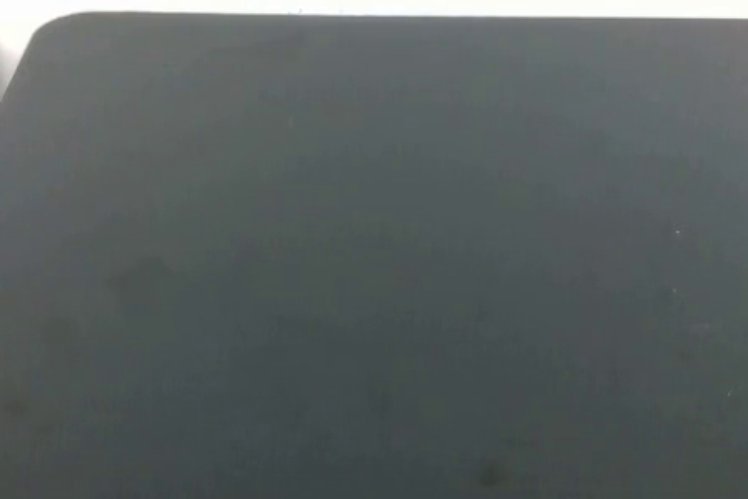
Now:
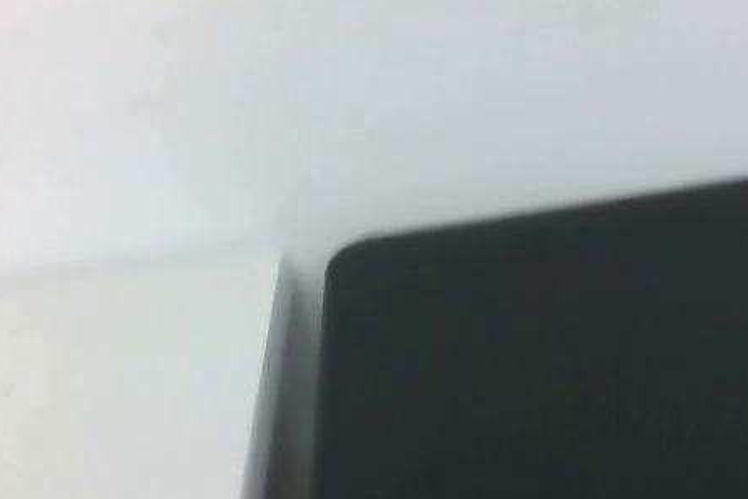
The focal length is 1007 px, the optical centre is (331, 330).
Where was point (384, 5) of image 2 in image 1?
out of view
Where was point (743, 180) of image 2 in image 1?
[511, 11]
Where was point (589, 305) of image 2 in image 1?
[326, 92]
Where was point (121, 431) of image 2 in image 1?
out of view
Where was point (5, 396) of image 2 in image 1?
out of view
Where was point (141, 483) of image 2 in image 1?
out of view
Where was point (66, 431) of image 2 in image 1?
out of view
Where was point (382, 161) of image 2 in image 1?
out of view
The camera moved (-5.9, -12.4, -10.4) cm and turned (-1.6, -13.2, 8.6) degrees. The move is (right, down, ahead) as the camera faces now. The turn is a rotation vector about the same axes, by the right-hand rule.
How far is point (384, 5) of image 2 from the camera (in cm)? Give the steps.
Same point in image 1: out of view, so can't triangulate
Depth: about 57.8 cm
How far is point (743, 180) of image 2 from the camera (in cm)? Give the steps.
Same point in image 1: (511, 11)
Lens distortion: small
Corrected for the turn = (511, 11) rotated by (1.6, 13.2, -8.6) degrees = (710, -86)
Disparity in y = -86 - 180 = -266 px
Pixels from centre = -86 - 330 = -416 px
Depth = (focal length * move down - pixels from centre * move ahead) / disparity = (1007 * (-12.4) - (-416) * (-10.4)) / (-266) = (-12486.8 - 4326.4) / (-266) = -16813.2 / (-266) = 63.2 cm
